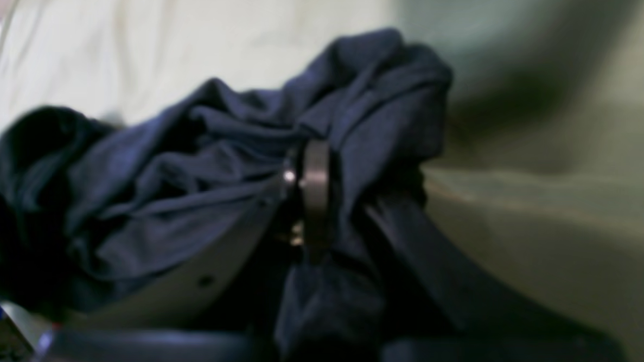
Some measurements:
Find the depth of the surface at x=432, y=98. Report lengths in inches. No need to be exact. Spell it out. Answer: three inches
Okay, how far behind the surface at x=555, y=287 does the surface at x=71, y=63 sit (inches)? No need to be exact. Spell it out. Answer: eight inches
Between the surface at x=598, y=224 and the surface at x=118, y=14, which is further from where the shot was taken? Answer: the surface at x=118, y=14
Figure out whether the surface at x=48, y=3 or the surface at x=598, y=271 is nearer the camera. Answer: the surface at x=598, y=271
